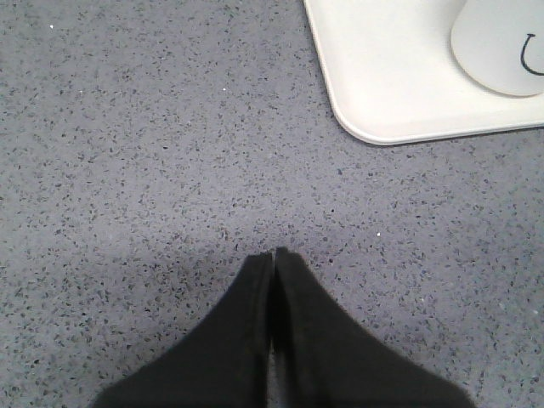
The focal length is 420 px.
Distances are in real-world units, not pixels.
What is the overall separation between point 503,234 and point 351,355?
0.23 m

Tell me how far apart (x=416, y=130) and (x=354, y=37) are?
8.9 cm

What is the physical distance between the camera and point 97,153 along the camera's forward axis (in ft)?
0.87

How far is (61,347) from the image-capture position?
0.22 metres

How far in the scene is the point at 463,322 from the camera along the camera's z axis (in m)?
0.24

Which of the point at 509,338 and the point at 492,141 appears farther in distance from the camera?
the point at 492,141

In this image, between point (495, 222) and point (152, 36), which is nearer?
point (495, 222)

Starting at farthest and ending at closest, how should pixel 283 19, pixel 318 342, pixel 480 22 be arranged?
pixel 283 19 → pixel 480 22 → pixel 318 342

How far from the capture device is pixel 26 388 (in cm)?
21.0

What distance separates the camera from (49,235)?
241 mm

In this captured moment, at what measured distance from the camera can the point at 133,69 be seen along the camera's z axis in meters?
0.29

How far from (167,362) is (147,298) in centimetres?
17.7

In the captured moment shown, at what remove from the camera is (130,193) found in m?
0.26

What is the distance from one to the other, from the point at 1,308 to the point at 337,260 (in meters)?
0.19

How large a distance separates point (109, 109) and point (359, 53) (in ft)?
0.60

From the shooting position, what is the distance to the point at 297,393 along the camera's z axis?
0.223 ft

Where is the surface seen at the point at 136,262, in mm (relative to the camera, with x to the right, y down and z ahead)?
(-78, 44, 239)

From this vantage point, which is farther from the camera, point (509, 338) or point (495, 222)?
point (495, 222)

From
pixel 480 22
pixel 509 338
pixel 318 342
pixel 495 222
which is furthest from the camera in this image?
pixel 480 22

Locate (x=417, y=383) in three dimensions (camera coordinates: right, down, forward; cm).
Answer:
(2.1, 2.8, 6.0)

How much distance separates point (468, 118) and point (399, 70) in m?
0.06

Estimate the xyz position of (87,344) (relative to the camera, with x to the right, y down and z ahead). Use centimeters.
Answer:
(-9.7, 8.3, 22.0)

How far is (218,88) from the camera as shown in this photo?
0.957ft
